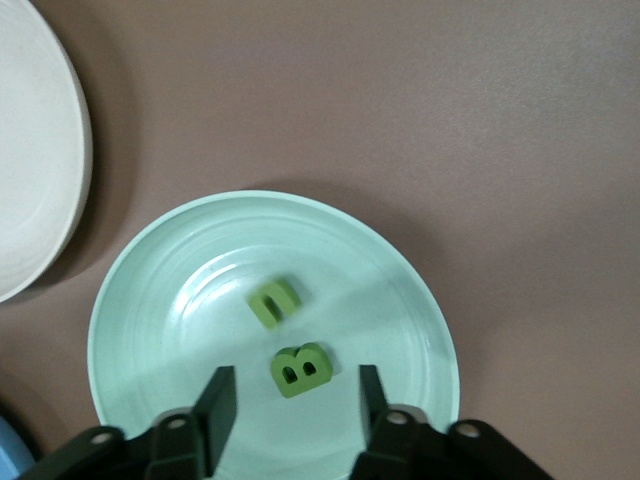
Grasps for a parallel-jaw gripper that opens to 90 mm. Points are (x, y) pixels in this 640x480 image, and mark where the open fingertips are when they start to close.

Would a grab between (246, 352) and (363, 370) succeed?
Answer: Yes

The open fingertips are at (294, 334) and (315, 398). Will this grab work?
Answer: Yes

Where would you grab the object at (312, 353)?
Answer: [[264, 411], [345, 324]]

